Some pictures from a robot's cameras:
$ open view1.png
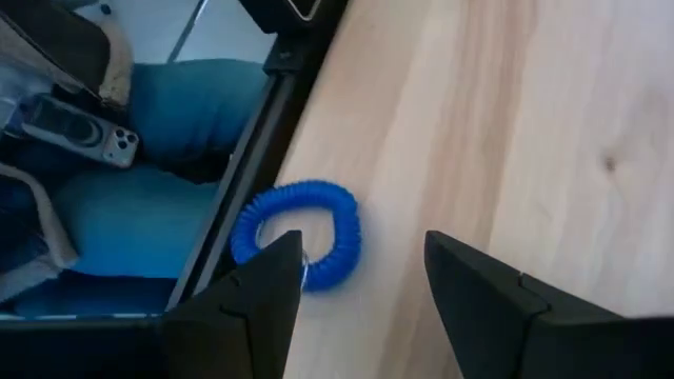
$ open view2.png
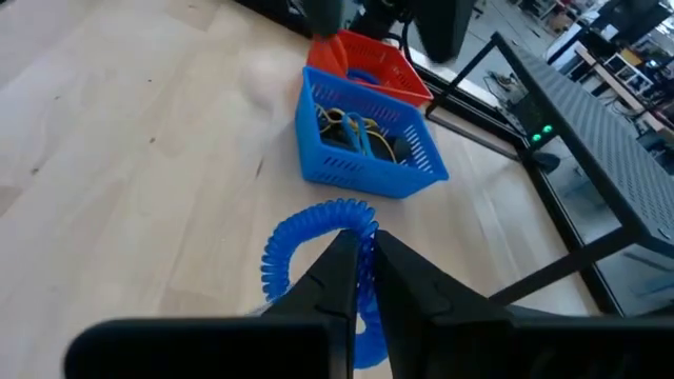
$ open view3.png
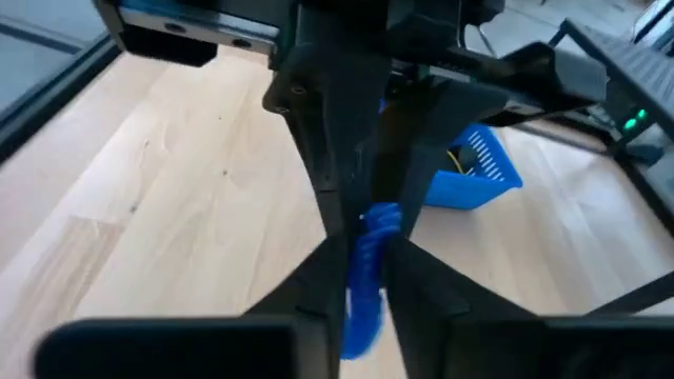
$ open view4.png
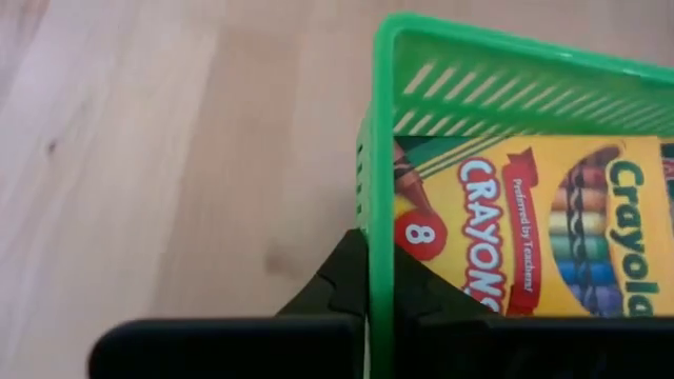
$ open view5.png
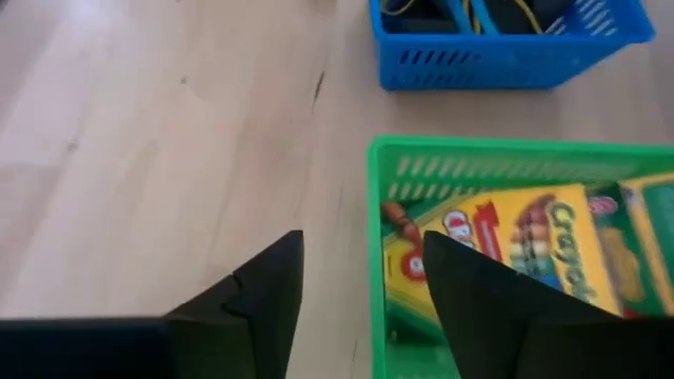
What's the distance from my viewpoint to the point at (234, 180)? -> around 20.1 cm
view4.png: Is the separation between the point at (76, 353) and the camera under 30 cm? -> yep
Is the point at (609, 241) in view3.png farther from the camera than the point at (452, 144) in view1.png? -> yep
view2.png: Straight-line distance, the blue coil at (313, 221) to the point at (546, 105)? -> around 33.9 cm
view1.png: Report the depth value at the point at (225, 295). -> around 6.5 cm
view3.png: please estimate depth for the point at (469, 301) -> around 6.3 cm
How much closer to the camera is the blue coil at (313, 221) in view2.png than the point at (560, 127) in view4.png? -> 2.0 cm
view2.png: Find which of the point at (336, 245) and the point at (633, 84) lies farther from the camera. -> the point at (633, 84)
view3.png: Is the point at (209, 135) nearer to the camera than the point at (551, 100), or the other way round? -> the point at (551, 100)
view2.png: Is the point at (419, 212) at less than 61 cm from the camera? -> yep
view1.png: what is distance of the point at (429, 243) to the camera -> around 10.4 cm
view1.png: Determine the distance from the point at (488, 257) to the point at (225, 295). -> around 6.2 cm
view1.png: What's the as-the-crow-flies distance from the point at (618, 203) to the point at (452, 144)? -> around 5.4 cm
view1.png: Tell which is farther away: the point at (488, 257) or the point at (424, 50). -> the point at (424, 50)
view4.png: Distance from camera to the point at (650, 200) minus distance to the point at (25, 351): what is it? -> around -2.6 cm
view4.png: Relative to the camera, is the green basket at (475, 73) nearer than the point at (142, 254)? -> yep
